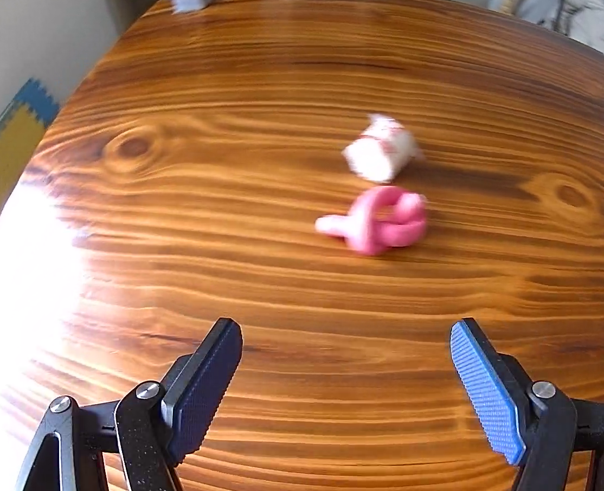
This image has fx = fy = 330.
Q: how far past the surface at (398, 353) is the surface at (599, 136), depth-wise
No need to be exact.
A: Estimated 8 centimeters.
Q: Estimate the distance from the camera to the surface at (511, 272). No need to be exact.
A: I'd estimate 23 centimeters.
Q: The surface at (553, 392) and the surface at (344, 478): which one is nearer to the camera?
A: The surface at (553, 392) is nearer.
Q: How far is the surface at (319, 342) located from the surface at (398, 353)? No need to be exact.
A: It comes to 5 centimeters.
